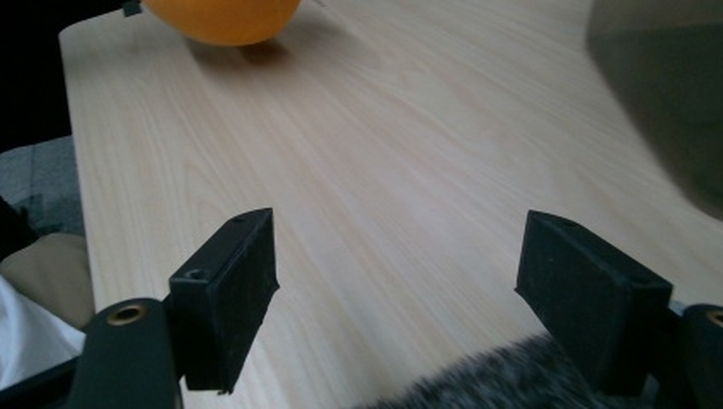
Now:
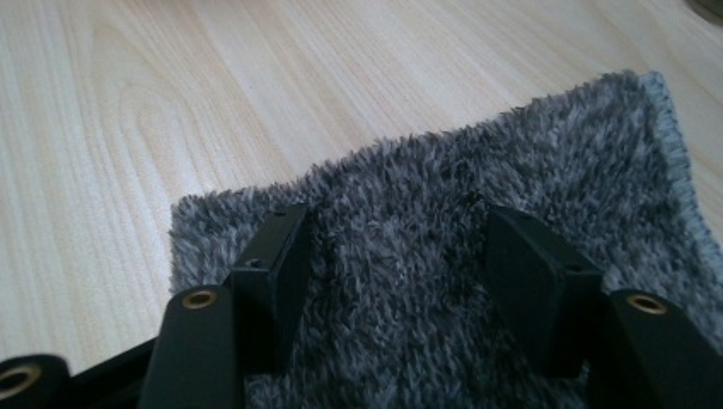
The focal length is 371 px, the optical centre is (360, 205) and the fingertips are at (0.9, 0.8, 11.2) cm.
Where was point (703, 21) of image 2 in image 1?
[707, 216]
